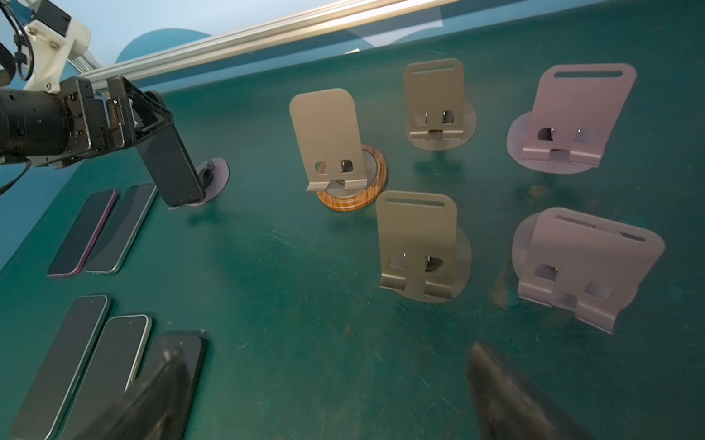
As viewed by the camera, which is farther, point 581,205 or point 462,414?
point 581,205

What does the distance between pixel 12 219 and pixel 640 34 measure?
39.36 inches

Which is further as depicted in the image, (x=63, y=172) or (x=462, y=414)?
(x=63, y=172)

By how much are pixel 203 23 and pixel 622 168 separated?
647 mm

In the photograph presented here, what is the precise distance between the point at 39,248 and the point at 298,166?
1.642 feet

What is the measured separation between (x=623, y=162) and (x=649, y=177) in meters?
0.022

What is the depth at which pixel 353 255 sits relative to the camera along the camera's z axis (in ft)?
1.088

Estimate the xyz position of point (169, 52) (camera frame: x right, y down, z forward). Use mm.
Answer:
(-363, -310, 541)

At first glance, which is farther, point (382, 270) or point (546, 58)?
point (546, 58)

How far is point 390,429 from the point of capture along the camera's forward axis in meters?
0.255

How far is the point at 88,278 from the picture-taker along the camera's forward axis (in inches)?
16.75

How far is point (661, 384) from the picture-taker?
0.232 metres

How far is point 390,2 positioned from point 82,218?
0.607 meters

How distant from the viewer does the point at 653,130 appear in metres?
0.313

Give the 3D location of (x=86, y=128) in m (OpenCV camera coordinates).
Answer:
(-0.242, -0.077, 0.247)

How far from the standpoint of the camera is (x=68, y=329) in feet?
1.247

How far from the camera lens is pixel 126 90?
265 millimetres

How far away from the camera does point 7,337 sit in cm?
41.3

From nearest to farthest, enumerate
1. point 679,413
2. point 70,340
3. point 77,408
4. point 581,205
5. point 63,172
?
point 679,413
point 581,205
point 77,408
point 70,340
point 63,172

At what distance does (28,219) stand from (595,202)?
875 millimetres

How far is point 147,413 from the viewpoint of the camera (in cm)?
7.9

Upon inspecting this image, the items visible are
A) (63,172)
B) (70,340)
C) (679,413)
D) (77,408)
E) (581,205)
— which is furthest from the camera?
(63,172)

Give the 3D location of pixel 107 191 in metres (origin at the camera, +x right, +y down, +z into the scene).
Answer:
(-0.448, -0.050, 0.511)
